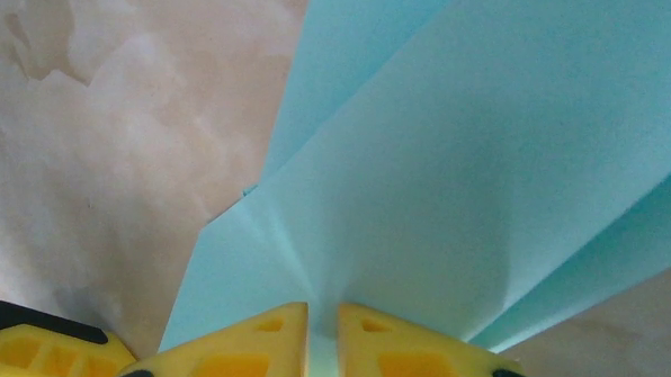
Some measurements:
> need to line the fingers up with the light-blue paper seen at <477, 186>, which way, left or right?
Easy: right.
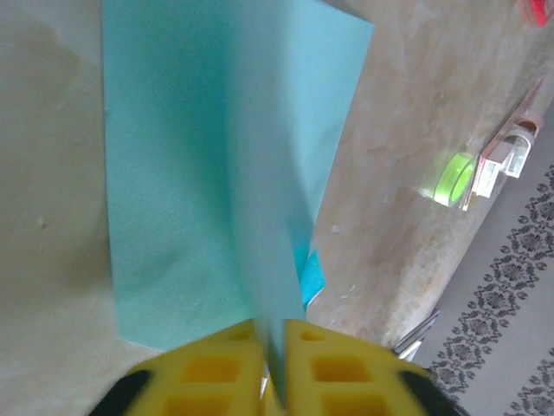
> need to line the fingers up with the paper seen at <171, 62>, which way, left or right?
Easy: left.
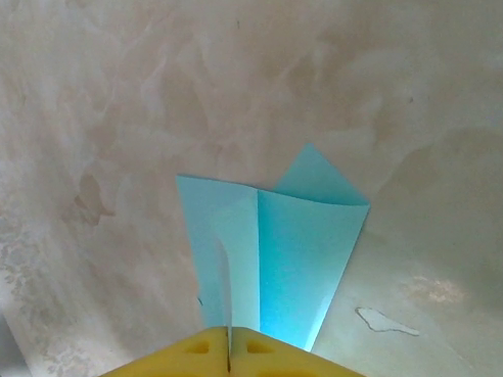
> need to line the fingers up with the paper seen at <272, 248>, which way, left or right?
Easy: right.
